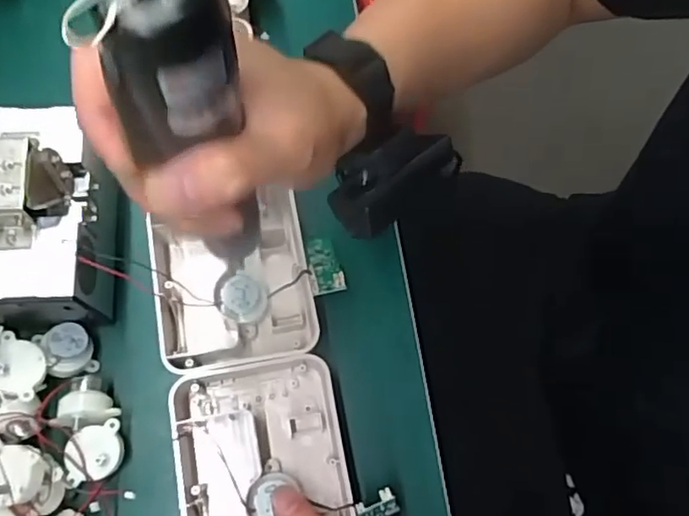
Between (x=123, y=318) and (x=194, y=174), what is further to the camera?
(x=123, y=318)

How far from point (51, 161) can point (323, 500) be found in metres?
0.267

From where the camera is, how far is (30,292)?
1.123 feet

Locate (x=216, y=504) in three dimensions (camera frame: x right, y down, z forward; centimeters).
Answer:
(-9.8, 19.0, 46.5)

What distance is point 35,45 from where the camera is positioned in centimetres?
50.2

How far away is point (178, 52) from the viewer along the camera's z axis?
171mm

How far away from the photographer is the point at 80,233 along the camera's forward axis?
0.360 m

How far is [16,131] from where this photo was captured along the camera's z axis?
1.209 ft

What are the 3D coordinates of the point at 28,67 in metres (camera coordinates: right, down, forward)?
(-0.268, -0.162, 0.512)

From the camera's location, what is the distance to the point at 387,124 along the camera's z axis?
0.994ft

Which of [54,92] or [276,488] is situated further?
[54,92]

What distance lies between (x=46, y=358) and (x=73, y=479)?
7.5 centimetres

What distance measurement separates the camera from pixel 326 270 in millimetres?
410

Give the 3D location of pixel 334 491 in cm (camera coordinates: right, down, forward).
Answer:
(-0.6, 15.1, 39.2)

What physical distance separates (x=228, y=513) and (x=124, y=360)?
5.81 inches

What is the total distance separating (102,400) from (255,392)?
9.6cm

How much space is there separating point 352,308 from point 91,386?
0.178 m

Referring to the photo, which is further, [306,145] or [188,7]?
[306,145]

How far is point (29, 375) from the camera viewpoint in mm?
368

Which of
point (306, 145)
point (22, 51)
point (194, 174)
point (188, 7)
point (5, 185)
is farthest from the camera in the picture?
point (22, 51)

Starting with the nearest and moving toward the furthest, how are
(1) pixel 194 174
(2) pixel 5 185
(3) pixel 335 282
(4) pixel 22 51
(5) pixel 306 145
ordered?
(1) pixel 194 174
(5) pixel 306 145
(2) pixel 5 185
(3) pixel 335 282
(4) pixel 22 51

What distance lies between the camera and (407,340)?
0.421 metres
